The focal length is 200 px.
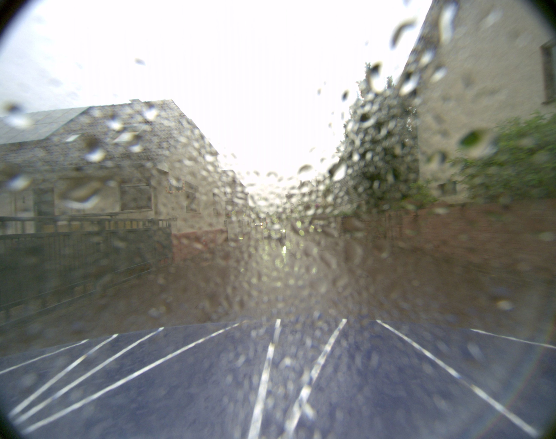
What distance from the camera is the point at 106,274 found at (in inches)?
175

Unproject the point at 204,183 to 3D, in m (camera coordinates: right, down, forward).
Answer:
(-4.11, -2.08, 10.74)

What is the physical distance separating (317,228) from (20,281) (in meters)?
24.4

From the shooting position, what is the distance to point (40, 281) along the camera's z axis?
128 inches

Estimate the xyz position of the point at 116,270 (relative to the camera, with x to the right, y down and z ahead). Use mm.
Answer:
(-3939, 1186, 4732)

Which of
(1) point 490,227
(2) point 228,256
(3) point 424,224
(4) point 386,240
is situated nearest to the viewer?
(1) point 490,227

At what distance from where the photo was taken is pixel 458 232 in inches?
195

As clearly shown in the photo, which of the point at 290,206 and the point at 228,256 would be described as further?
the point at 290,206

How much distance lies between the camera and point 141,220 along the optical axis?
724 centimetres

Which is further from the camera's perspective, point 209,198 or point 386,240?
point 209,198

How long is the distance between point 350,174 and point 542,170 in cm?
636

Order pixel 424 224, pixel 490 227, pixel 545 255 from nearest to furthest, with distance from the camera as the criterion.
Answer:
1. pixel 545 255
2. pixel 490 227
3. pixel 424 224

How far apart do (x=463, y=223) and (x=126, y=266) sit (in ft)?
28.0

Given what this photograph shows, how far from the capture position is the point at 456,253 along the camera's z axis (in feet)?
16.3

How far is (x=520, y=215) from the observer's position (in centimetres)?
366

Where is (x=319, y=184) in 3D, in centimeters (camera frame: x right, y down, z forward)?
(877, -807, 4191)

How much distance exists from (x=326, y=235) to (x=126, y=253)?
1327cm

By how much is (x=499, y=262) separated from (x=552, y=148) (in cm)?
224

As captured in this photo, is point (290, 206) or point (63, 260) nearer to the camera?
point (63, 260)

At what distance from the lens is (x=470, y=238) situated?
465cm

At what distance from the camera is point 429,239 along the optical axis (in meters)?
5.93

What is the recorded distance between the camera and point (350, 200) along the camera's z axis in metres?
15.4

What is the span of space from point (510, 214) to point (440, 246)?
1.84m
